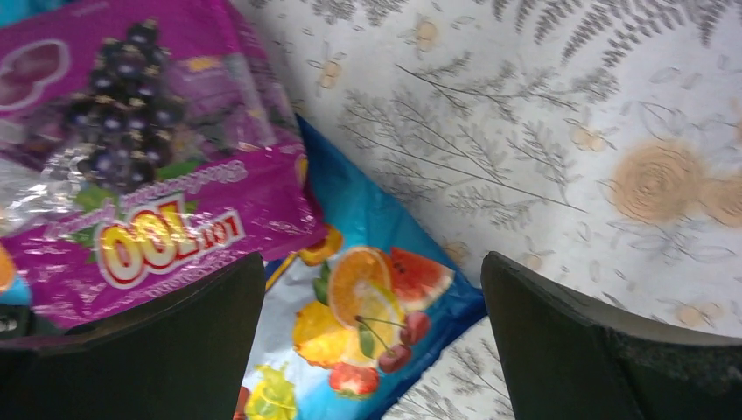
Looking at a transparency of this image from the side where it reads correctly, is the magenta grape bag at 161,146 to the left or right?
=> left
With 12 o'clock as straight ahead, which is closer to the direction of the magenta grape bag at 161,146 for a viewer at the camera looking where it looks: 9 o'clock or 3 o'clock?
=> 9 o'clock
